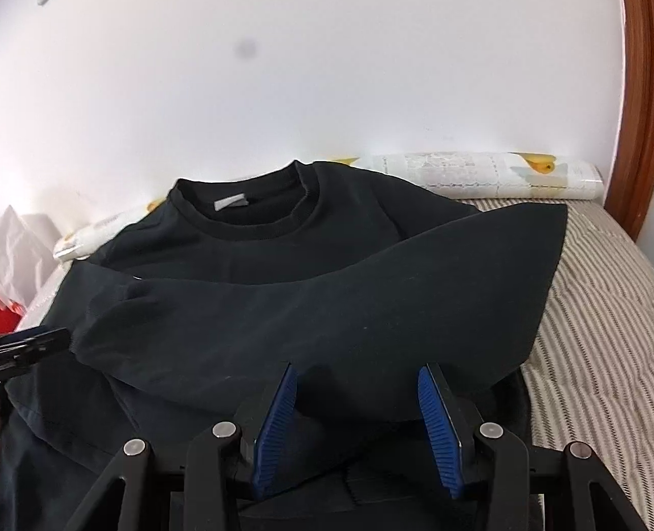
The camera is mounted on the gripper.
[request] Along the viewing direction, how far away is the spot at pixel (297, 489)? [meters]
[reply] 0.130
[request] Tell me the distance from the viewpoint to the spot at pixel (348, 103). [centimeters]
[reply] 32.5
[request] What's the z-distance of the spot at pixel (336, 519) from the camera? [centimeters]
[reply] 11.7
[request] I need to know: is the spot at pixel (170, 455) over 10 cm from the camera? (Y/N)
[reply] N
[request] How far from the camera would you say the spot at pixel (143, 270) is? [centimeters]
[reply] 31.9
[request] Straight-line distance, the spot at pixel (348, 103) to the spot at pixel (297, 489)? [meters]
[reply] 0.359
